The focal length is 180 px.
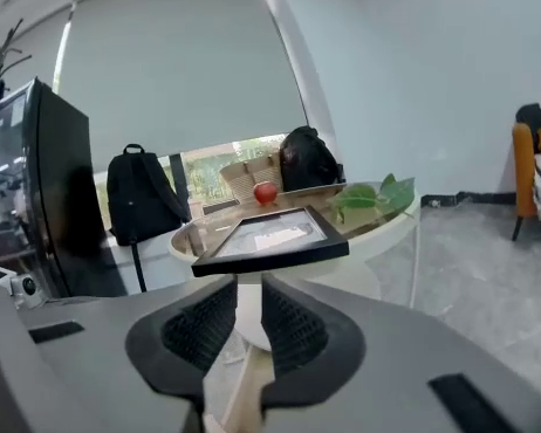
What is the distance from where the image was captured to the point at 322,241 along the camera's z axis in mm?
182

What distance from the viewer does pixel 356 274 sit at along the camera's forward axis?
193mm

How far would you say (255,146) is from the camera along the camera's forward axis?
3.624ft

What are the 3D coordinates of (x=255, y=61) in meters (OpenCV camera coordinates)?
(-0.071, -1.061, 0.941)

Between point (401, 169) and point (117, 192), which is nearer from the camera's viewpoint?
point (117, 192)

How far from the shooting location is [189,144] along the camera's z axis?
0.906 metres

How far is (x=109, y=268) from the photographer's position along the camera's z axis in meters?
0.636

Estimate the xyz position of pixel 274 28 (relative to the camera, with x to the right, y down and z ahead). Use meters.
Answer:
(0.087, -1.449, 0.935)

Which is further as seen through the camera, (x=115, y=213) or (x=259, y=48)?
(x=259, y=48)

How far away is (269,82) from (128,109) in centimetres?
95.1

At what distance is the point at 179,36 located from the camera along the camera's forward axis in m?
0.738

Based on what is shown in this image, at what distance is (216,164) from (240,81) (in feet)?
1.913

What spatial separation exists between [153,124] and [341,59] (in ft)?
4.352

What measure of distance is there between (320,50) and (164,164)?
125.8 cm

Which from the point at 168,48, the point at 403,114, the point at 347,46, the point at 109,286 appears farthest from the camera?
the point at 403,114

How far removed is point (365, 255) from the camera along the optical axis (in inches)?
7.53

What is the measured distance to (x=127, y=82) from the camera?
69.9cm

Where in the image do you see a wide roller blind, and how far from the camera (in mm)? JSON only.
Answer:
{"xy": [172, 62], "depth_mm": 770}
